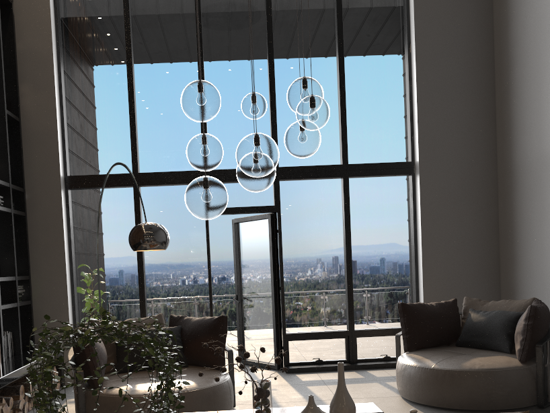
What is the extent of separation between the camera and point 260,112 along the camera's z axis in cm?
385

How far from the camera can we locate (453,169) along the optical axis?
24.1ft

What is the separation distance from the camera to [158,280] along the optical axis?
7.21m

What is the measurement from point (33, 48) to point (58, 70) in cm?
36

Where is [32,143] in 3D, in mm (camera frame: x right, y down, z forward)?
(-2856, -735, 6989)

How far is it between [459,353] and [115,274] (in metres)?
4.11

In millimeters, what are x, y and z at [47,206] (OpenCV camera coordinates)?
(-2694, -5, 6929)

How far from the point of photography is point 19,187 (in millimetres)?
6736

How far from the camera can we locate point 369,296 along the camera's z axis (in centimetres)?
739

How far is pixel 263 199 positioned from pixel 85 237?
7.37 ft

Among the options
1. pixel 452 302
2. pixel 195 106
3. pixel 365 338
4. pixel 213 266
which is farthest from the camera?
pixel 213 266

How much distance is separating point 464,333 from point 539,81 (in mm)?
2728

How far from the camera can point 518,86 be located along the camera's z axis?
22.7 ft

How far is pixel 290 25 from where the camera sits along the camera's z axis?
764 cm

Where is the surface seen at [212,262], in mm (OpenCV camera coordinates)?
(-2633, 2346, 24497)

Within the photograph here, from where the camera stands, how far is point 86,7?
7469 millimetres

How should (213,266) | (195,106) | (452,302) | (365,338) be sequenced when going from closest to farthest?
1. (195,106)
2. (452,302)
3. (365,338)
4. (213,266)

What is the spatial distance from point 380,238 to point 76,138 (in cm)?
396

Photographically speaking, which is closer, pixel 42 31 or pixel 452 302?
pixel 452 302

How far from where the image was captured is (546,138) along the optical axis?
6.29 metres

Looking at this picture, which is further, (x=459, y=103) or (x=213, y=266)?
(x=213, y=266)

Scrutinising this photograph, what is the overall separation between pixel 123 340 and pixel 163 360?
0.15 metres

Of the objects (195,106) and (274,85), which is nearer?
(195,106)
